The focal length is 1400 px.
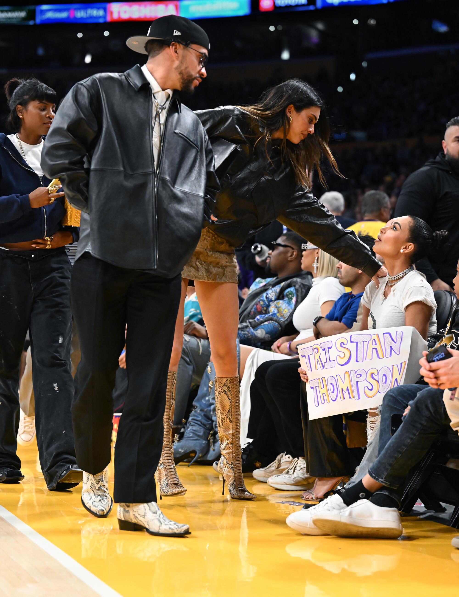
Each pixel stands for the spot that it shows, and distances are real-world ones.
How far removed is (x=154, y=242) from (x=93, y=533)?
42.8 inches

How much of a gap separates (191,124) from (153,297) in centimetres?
69

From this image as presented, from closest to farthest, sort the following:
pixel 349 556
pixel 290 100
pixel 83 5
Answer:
pixel 349 556, pixel 290 100, pixel 83 5

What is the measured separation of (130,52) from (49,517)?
4173 cm

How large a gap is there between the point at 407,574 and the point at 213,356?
8.10 ft

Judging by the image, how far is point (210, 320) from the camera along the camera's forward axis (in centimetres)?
648

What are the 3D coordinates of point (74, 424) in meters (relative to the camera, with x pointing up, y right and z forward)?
(-0.46, -0.57, 5.12)

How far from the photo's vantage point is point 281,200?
260 inches

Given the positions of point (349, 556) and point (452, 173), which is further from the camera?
point (452, 173)

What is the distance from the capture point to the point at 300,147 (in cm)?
665

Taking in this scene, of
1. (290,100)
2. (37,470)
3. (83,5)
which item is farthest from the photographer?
(83,5)

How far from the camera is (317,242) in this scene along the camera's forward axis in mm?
6969

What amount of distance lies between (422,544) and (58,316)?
2482 mm

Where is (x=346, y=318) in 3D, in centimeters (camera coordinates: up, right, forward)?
(-11, 65, 774)

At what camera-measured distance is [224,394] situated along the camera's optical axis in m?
6.58

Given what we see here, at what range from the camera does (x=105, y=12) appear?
4284 cm

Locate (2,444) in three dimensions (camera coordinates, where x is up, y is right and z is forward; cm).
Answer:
(-74, -114, 704)

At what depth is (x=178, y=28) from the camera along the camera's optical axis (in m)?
4.89

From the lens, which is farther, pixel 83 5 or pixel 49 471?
pixel 83 5

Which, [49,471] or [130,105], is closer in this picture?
[130,105]

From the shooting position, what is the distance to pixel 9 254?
22.3 ft

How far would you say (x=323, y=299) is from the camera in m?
8.56

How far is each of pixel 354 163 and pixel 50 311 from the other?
99.9ft
